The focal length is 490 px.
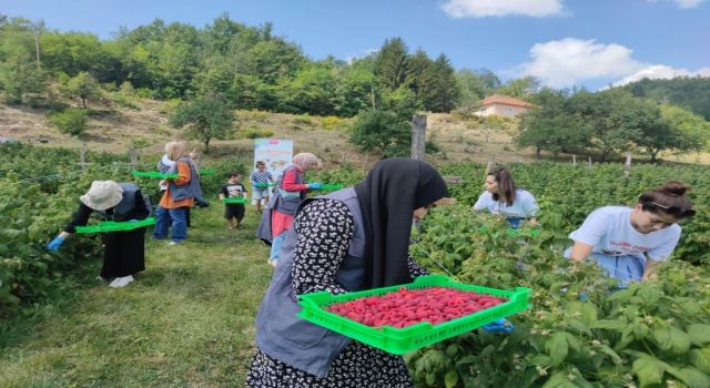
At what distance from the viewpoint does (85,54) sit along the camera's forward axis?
4644cm

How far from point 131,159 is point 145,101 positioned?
94.0ft

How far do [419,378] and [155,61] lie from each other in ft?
183

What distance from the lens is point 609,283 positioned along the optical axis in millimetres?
2178

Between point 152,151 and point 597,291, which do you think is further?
point 152,151

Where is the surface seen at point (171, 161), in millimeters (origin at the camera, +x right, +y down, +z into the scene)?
(-2697, -481, 7223)

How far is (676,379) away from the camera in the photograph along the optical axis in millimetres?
1538

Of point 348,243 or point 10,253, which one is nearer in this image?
point 348,243

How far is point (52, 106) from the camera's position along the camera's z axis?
31.6 metres

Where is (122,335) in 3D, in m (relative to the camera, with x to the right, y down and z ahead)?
(-1.94, 1.18, 4.11)

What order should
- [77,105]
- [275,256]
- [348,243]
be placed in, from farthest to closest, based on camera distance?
[77,105] → [275,256] → [348,243]

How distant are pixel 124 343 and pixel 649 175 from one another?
1395 cm

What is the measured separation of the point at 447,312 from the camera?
1.64 m

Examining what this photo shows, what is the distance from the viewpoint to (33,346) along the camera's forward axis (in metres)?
3.83

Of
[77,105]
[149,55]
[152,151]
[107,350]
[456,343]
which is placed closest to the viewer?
[456,343]

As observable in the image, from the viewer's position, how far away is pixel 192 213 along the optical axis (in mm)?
10547

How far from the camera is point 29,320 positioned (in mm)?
4238

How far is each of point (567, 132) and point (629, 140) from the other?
22.9 feet

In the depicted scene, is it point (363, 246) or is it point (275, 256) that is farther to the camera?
point (275, 256)

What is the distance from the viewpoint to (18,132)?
84.3 feet

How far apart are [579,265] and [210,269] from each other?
488 cm

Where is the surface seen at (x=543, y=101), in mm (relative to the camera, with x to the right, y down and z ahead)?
(17230, -8488, 45062)

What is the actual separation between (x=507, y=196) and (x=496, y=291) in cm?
322
